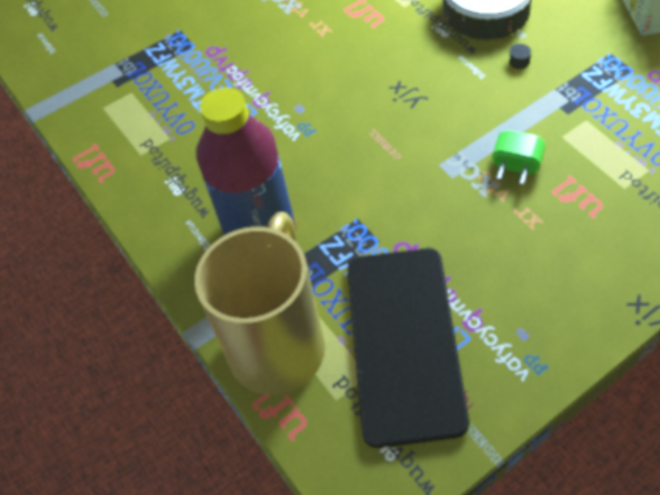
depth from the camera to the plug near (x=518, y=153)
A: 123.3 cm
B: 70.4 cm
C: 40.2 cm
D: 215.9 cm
B
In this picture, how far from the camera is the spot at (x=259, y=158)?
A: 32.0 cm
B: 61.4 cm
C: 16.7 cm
B
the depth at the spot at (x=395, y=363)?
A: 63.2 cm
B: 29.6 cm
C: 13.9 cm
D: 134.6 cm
A
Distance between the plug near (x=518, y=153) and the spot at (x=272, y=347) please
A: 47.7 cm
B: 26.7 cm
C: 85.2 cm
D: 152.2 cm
B
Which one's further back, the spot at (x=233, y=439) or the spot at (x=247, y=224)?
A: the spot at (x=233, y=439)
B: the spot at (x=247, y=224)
A
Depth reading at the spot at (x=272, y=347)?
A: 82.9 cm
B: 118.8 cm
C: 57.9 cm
C
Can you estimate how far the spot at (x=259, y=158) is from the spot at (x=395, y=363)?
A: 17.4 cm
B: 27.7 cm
A
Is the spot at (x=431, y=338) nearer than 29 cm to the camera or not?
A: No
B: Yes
A
